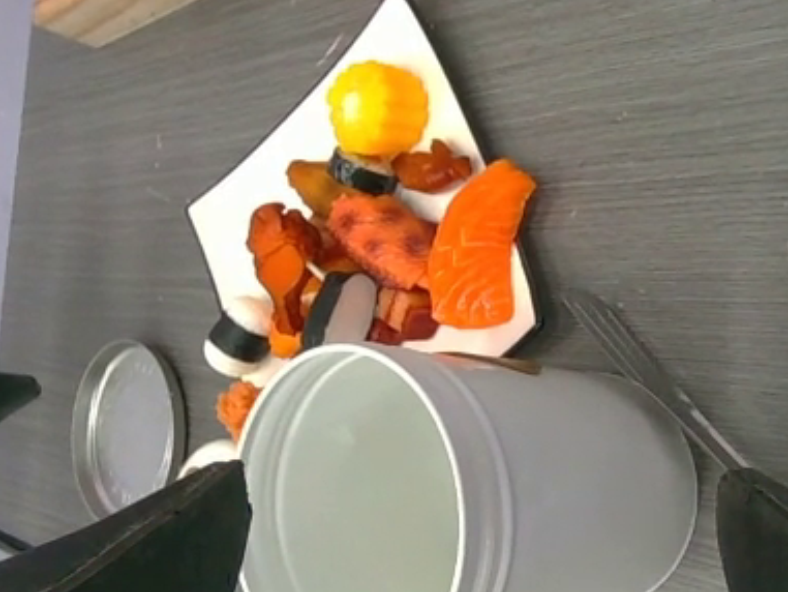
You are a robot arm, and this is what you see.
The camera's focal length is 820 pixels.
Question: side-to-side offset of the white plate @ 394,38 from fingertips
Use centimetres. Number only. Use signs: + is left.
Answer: 5.0

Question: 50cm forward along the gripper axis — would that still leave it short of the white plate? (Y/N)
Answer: N.

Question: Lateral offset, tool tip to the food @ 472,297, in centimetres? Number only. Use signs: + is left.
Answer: 0.7

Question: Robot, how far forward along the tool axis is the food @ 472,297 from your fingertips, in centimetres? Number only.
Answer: 19.1

